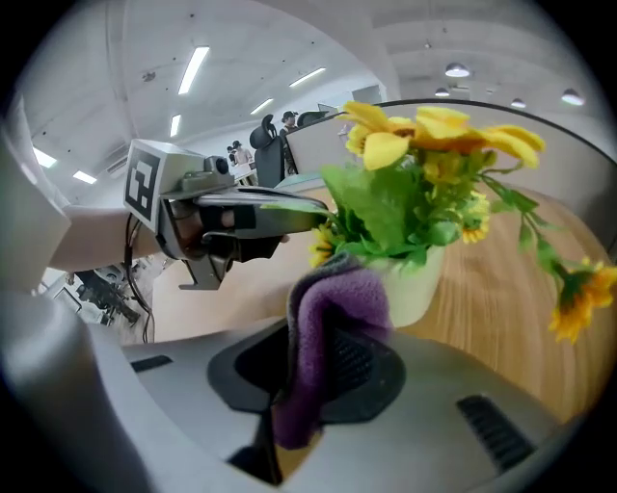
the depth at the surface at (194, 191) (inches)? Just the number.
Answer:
3.8
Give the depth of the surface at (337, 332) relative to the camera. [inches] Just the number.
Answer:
3.1
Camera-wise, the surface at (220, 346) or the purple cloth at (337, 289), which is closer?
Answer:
surface at (220, 346)
